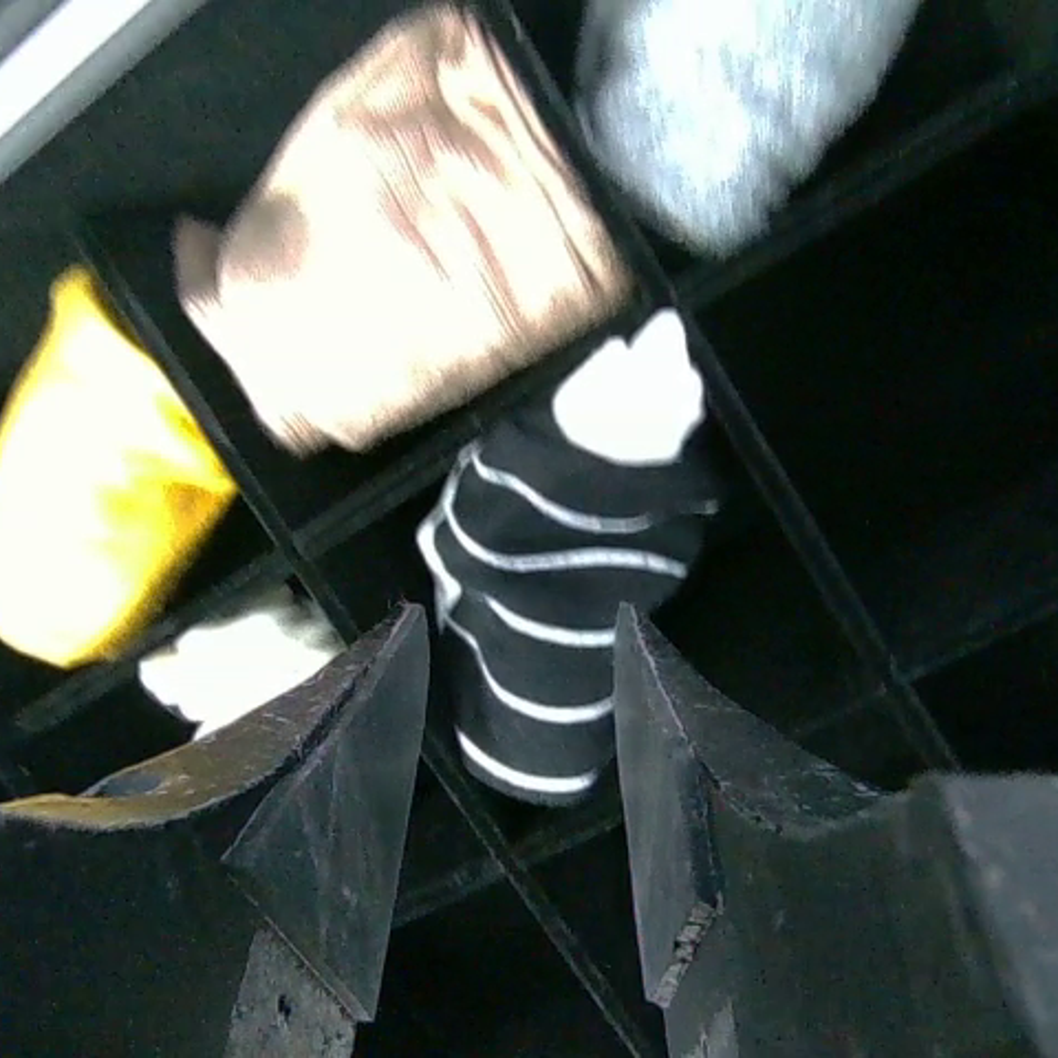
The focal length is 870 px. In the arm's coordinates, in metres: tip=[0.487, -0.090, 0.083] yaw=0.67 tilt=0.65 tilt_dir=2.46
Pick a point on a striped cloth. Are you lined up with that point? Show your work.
Striped cloth: pixel (571, 512)
Spot straight below the gripper: (537, 600)
Offset right in the image ~ 0.007 m
Offset up in the image ~ 0.016 m
Image right, in the arm's axes = (cos(yaw), sin(yaw)) = (cos(0.67), sin(0.67)) = (0.784, 0.621)
Image up, in the arm's axes = (-sin(yaw), cos(yaw)) = (-0.621, 0.784)
Move = offset right * image right + offset up * image up = 0.007 * (0.784, 0.621) + 0.016 * (-0.621, 0.784) = (-0.004, 0.017) m
New position = tip + move = (0.487, -0.090) + (-0.004, 0.017) = (0.483, -0.073) m
Length of the move = sqrt((-0.004)**2 + 0.017**2) = 0.017 m
Lined up (within 0.02 m)? 0.017 < 0.02, so yes
